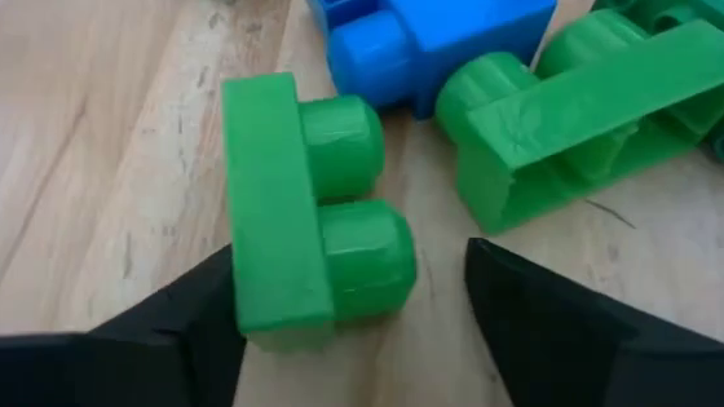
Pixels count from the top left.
- in-plane offset from the gripper axis to the green brick @ (557,129) (m): right: 0.038; up: 0.036
